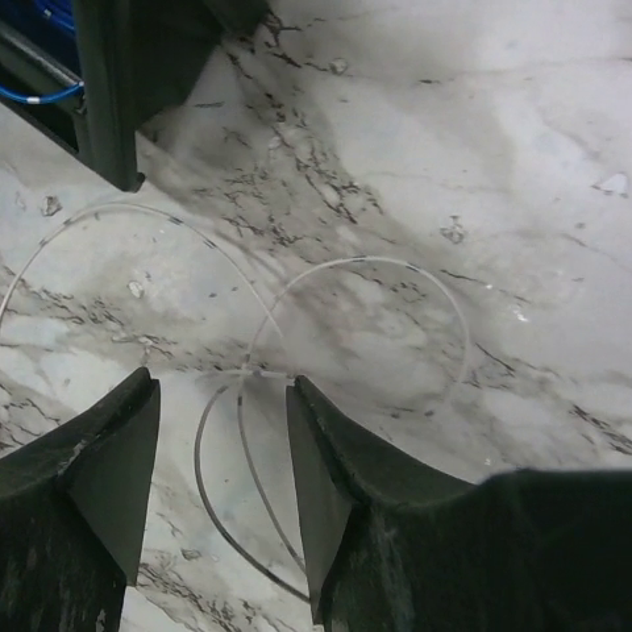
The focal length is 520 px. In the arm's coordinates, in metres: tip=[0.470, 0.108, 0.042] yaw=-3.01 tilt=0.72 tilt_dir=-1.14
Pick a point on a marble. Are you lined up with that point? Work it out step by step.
Marble: at (469, 138)
Spot straight below the gripper: (242, 364)
Gap right in the picture ~ 0.066 m
Gap up in the picture ~ 0.068 m
Picture right, in the arm's axes = (cos(yaw), sin(yaw)) = (cos(-3.01), sin(-3.01)) = (-0.991, -0.131)
Picture up, in the arm's axes = (-sin(yaw), cos(yaw)) = (0.131, -0.991)
Move = gap right * picture right + gap up * picture up = 0.066 * (-0.991, -0.131) + 0.068 * (0.131, -0.991) = (-0.056, -0.076) m
Target = tip + move = (0.470, 0.108) + (-0.056, -0.076) = (0.414, 0.032) m
Length of the move = sqrt((-0.056)**2 + (-0.076)**2) = 0.094 m
Lined up (within 0.02 m)? 0.094 >= 0.02, so no
